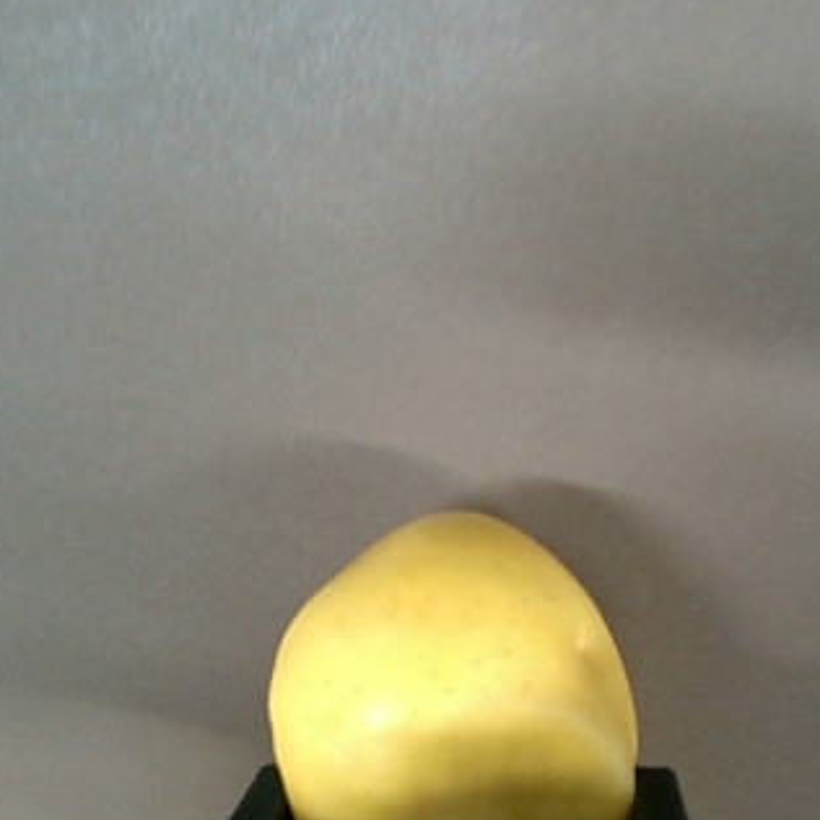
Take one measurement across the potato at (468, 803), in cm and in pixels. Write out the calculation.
Physical size ≈ 4.8 cm
Endpoints: (291, 803), (629, 803)
Size in the image = 629 - 291 = 338 px
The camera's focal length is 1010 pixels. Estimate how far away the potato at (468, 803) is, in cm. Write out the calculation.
Distance from the camera = focal length * physical size / size in the image = 1010 * 4.8 / 338 = 14.3 cm
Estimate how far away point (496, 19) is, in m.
0.148
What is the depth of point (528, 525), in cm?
17.4
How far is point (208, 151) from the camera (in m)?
0.159
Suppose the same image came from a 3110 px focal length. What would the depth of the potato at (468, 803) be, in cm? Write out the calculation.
Distance from the camera = focal length * physical size / size in the image = 3110 * 4.8 / 338 = 44.2 cm
